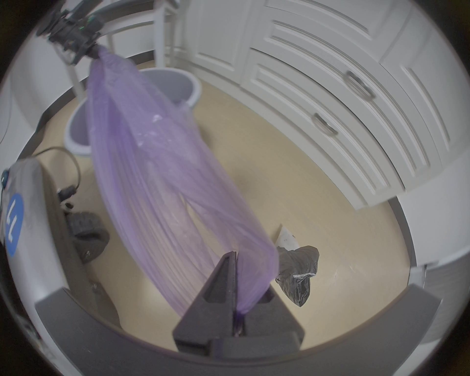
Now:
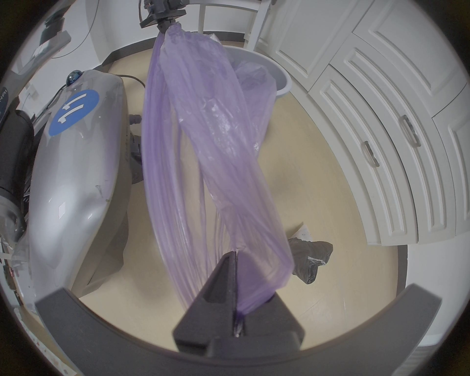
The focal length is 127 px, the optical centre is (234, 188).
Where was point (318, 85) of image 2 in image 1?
[247, 74]
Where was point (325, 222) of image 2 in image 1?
[304, 211]
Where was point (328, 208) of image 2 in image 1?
[301, 196]
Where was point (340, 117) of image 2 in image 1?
[281, 98]
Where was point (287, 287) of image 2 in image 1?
hidden
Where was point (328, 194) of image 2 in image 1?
[296, 181]
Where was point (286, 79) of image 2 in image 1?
[192, 88]
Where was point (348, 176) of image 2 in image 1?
[310, 154]
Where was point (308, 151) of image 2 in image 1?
[260, 146]
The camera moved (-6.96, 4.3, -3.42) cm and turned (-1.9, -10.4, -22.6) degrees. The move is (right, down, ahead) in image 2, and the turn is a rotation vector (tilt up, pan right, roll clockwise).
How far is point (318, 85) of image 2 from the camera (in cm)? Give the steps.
Same point in image 1: (247, 74)
Lens distortion: too large to triangulate
Depth by eye ≈ 41.0 cm
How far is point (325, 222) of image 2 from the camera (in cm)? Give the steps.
Same point in image 1: (304, 211)
Lens distortion: too large to triangulate
Depth by eye ≈ 38.9 cm
